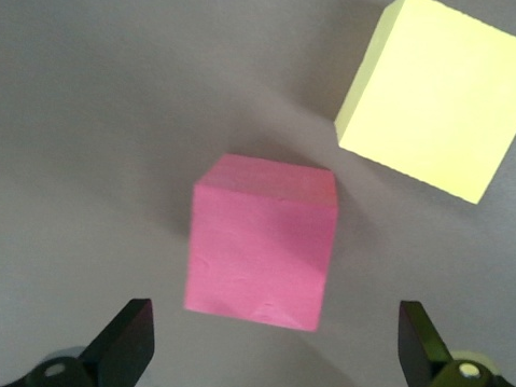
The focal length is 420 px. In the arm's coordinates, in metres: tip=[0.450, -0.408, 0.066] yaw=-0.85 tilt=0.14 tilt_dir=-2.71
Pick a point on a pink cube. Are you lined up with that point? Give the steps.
Pink cube: at (263, 223)
Spot straight below the gripper: (279, 301)
Error right in the image ≈ -0.005 m
Error up in the image ≈ 0.037 m
Image right, in the arm's axes = (cos(yaw), sin(yaw)) = (cos(-0.85), sin(-0.85)) = (0.660, -0.751)
Image up, in the arm's axes = (-sin(yaw), cos(yaw)) = (0.751, 0.660)
Move = error right × image right + error up × image up = -0.005 × (0.660, -0.751) + 0.037 × (0.751, 0.660) = (0.024, 0.028) m
Target = tip + move = (0.450, -0.408) + (0.024, 0.028) = (0.474, -0.380) m
Length of the move = √(0.024² + 0.028²) = 0.037 m
Lined up (within 0.02 m)? 0.037 ≥ 0.02, so no
